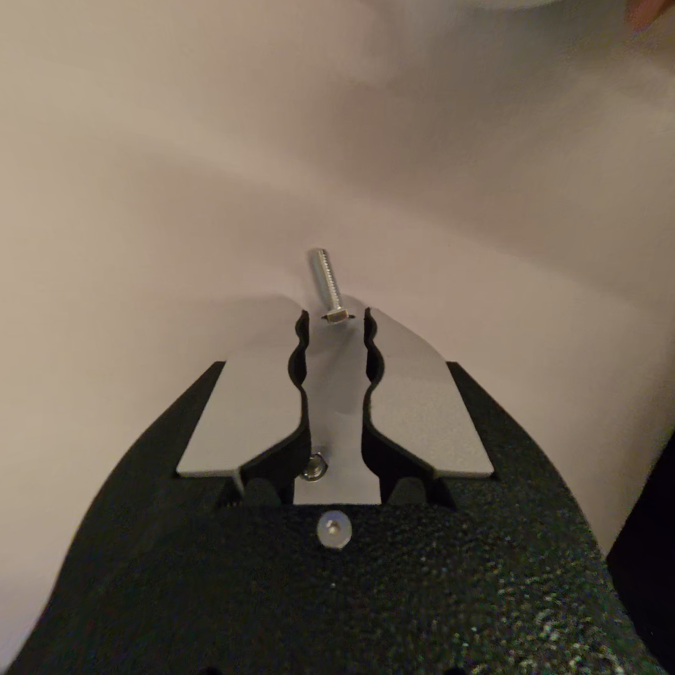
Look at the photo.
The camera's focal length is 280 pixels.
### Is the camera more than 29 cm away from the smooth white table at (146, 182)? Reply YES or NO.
NO

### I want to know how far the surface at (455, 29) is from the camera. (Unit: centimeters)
13.4 cm

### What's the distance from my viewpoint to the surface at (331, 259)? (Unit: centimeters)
14.6 cm

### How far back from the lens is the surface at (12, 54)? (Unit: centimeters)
12.9 cm

